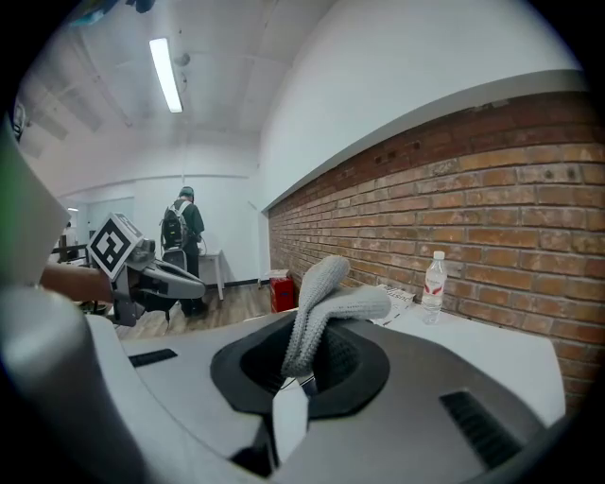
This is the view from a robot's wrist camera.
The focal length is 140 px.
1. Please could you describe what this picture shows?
A wide-angle view of a room shows a gripper with a grey knitted-looking item in front of it, a white table with a bottle beside a brick wall, and someone wearing a backpack in the background.
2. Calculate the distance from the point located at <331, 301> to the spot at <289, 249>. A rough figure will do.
1.6 meters
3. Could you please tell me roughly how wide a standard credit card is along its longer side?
A standard credit card is about 8.6 centimetres along its longer side.
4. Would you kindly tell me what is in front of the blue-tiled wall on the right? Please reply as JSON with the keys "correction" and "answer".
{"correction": "The wall on the right is made of reddish-brown brick, not blue tiles.", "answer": "A white table is in front of it."}
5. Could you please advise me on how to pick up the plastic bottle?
Grip it gently around the middle and keep it upright, so the thin plastic isn't crushed.
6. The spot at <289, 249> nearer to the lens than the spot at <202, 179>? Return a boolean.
True
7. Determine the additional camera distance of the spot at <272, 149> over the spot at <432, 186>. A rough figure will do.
1.3 meters
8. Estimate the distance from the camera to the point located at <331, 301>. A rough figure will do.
0.1 meters
